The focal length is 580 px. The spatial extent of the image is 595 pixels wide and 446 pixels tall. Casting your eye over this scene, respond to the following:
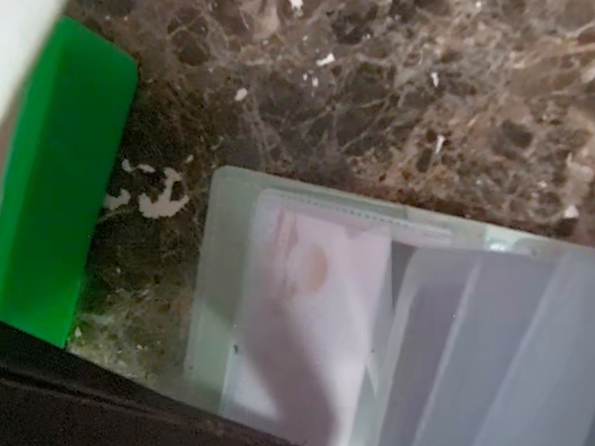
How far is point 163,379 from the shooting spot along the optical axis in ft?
0.62

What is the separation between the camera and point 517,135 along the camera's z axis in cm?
13.4

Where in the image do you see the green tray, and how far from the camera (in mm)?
[65, 147], 183 mm

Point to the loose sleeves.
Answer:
(513,417)

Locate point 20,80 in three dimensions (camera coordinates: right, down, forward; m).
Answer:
(-0.037, -0.017, 0.084)

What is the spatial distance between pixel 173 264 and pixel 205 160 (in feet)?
0.11

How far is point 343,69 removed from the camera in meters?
0.16

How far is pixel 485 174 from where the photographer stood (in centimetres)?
13.7

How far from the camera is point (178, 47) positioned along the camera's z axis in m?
0.19

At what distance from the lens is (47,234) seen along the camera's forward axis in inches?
7.40

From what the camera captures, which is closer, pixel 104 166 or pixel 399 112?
pixel 399 112

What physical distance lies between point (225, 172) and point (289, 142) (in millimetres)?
23

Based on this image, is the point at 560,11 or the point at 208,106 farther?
the point at 208,106

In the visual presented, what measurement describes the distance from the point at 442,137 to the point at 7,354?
0.345 ft

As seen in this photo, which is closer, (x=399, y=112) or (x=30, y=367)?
(x=30, y=367)

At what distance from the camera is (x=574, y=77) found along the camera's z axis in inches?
5.03

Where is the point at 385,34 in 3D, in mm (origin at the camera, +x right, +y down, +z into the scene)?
(23, -45, 154)

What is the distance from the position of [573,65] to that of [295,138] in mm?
74

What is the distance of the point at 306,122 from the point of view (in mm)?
165
